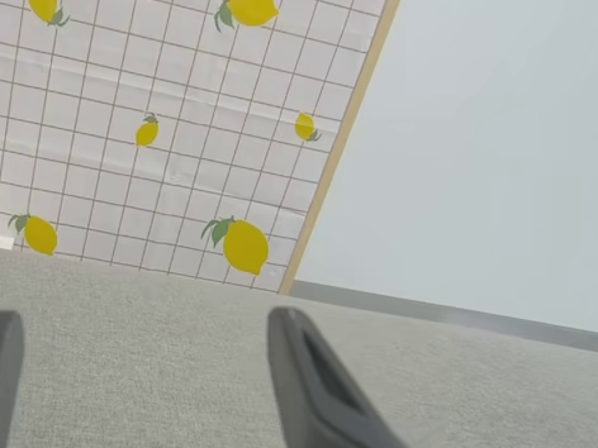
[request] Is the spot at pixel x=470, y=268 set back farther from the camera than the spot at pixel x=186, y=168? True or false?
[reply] true
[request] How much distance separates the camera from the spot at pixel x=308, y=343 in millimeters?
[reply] ~99 millimeters
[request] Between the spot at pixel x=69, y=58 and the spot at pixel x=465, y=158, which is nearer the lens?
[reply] the spot at pixel x=69, y=58
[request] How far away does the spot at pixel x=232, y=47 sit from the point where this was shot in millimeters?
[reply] ~900 millimeters
